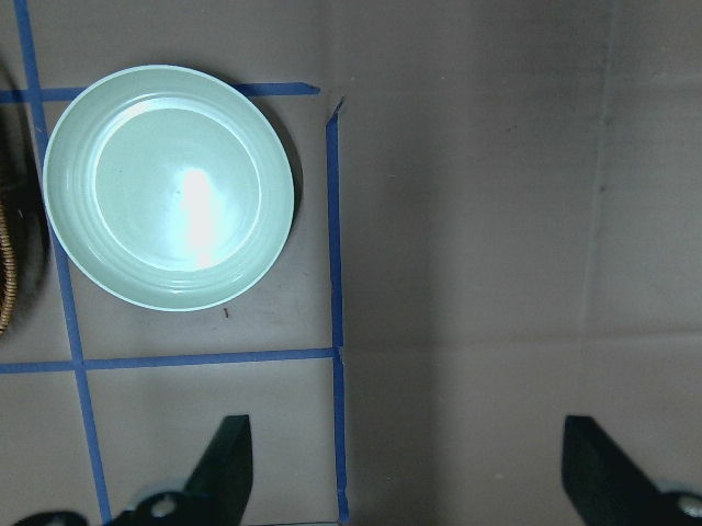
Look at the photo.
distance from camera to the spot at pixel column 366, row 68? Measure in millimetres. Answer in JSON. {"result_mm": 426}
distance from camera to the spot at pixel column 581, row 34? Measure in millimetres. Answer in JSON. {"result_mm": 431}
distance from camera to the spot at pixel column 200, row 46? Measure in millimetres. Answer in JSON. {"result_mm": 411}
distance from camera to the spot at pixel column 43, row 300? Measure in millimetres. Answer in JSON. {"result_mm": 459}
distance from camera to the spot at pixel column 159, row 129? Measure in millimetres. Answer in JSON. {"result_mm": 424}
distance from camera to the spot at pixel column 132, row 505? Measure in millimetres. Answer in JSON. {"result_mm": 521}
